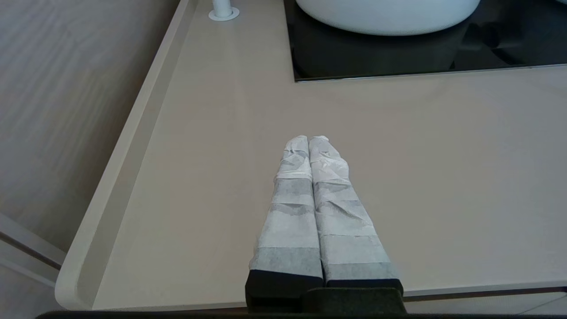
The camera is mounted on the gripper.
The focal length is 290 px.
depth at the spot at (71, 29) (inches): 11.8
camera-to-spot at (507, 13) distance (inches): 18.5
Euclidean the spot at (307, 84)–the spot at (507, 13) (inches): 14.7
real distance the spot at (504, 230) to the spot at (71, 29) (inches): 18.2
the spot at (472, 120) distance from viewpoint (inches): 13.0
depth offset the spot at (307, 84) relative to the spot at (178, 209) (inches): 4.3
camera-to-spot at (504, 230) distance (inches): 9.7
